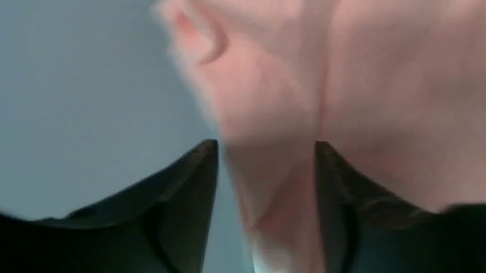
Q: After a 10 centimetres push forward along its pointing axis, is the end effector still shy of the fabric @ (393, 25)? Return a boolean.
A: false
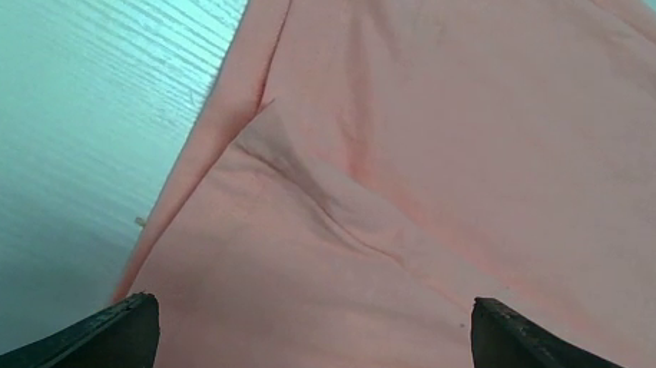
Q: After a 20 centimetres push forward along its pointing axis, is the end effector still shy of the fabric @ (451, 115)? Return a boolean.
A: false
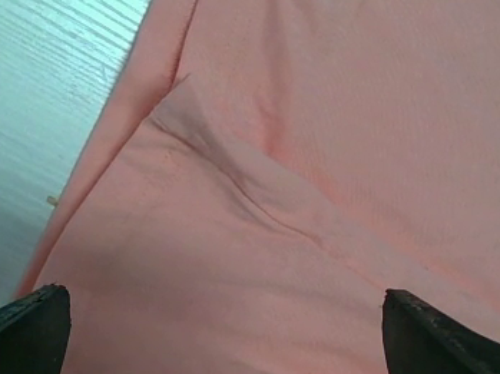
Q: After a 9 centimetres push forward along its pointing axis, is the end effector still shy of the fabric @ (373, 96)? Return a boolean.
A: true
